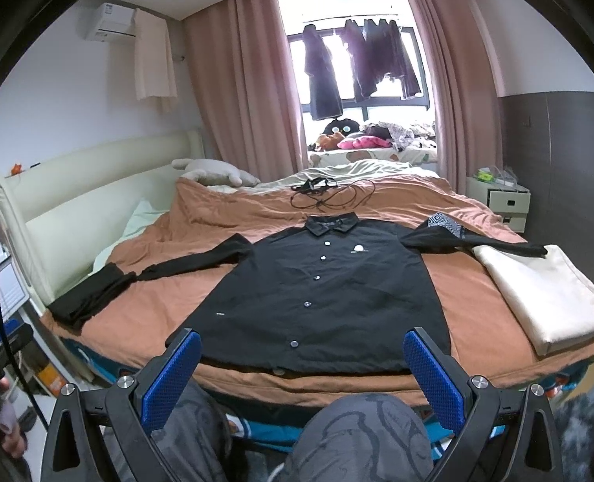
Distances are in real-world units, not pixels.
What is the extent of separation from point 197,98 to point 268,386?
232.5 centimetres

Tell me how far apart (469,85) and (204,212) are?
6.978ft

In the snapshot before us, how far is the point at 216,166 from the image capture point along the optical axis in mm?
1484

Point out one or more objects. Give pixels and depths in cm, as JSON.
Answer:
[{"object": "small drawer chest", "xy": [506, 203], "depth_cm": 121.8}, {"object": "bed", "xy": [235, 378], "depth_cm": 34.6}, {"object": "black shirt", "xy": [321, 296], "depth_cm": 49.2}]

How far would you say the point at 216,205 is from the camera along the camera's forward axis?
4.138ft

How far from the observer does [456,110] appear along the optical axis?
1.366 m

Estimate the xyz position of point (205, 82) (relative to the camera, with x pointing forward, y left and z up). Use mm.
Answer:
(1720, 812, 1430)

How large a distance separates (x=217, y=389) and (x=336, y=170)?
4.990ft

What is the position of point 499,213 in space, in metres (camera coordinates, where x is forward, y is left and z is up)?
(1.256, -1.406, 0.227)

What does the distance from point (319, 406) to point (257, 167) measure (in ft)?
6.357

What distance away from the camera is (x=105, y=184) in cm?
109.1

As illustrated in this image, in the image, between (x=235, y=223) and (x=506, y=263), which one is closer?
(x=506, y=263)

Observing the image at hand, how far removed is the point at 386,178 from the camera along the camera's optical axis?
1164mm

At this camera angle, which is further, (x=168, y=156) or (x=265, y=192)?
(x=168, y=156)

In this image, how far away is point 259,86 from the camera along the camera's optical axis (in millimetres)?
1673

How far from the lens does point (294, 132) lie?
1811mm

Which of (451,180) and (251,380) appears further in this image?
(451,180)

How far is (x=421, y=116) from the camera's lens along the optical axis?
2118 mm
